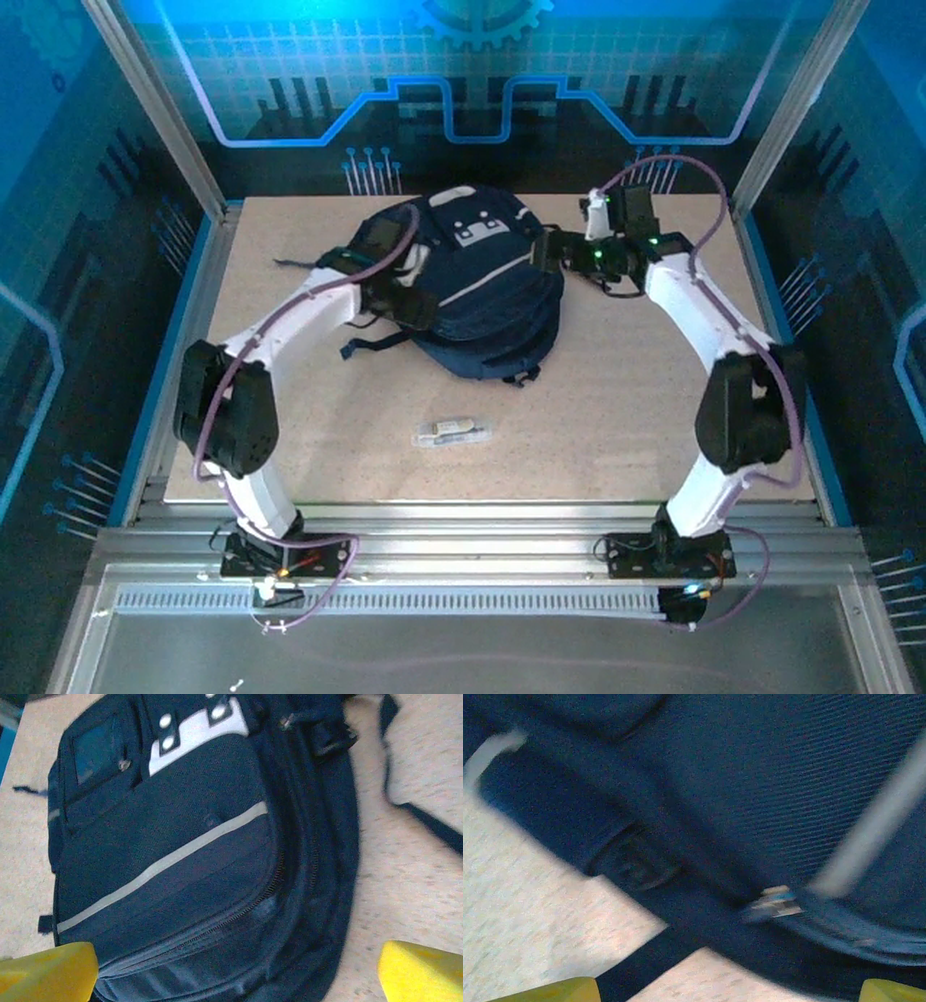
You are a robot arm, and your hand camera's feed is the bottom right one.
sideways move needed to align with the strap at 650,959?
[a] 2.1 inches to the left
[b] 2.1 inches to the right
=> [a] 2.1 inches to the left
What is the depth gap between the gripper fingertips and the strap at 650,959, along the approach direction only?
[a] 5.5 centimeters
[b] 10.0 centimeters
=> [b] 10.0 centimeters
